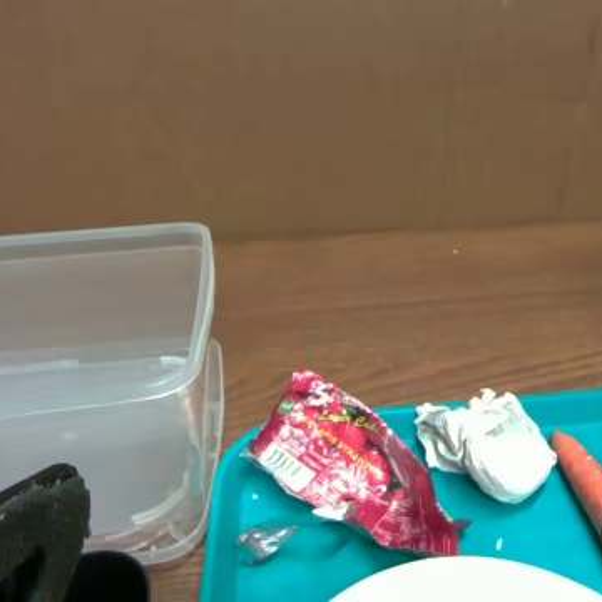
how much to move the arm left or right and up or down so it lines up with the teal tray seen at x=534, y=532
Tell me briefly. Roughly 3.8 inches right and 6.1 inches down.
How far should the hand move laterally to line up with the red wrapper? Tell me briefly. 0.2 inches left or so.
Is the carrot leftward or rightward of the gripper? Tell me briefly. Right.
